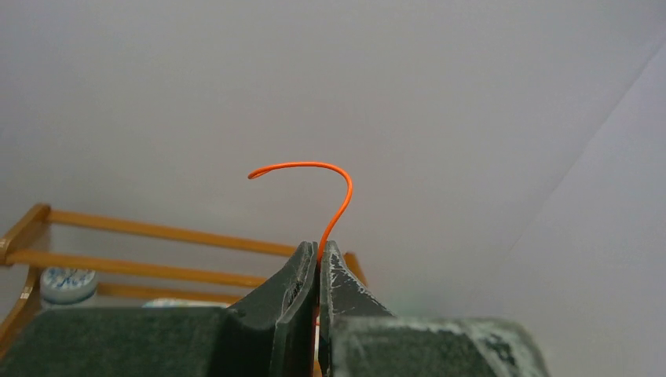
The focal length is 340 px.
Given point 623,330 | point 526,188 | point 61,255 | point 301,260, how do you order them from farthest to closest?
point 526,188
point 623,330
point 61,255
point 301,260

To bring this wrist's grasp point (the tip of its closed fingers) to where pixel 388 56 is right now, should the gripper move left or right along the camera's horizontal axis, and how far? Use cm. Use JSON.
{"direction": "right", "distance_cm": 8.8}

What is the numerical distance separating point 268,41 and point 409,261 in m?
0.563

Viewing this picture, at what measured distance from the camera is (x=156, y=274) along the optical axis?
0.452 m

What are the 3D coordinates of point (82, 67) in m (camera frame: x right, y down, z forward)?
(-0.342, -0.167, 0.448)

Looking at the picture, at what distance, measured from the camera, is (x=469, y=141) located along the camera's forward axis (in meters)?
0.660

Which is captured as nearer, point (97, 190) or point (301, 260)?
point (301, 260)

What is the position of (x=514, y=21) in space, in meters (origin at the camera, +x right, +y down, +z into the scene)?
(0.296, -0.284, 0.559)

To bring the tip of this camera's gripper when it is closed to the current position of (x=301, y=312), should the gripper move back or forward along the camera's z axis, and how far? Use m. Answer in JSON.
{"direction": "back", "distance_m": 0.072}

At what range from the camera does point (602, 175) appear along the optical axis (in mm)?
714

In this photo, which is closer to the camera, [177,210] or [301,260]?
[301,260]

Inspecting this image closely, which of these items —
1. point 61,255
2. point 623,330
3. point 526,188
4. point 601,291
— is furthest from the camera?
point 526,188

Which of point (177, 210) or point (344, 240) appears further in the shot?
point (344, 240)

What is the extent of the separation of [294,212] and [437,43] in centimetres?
38.5

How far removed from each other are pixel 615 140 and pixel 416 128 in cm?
45.1

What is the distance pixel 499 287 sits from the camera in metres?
0.881

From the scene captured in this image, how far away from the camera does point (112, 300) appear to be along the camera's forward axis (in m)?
0.543

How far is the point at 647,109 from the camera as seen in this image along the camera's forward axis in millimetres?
666

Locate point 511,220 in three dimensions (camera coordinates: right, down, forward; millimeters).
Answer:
(420, 69, 813)

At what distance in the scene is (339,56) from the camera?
1.699 ft

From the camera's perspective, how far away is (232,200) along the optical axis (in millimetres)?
602

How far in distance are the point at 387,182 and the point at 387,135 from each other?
0.328 feet

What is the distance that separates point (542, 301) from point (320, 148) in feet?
2.063

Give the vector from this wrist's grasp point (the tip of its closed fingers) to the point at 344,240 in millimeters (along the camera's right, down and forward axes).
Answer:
(21, 79, 569)

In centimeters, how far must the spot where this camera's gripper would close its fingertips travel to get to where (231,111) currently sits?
43.1

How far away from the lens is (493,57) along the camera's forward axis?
1.913 ft

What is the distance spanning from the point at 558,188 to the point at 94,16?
93.4 cm
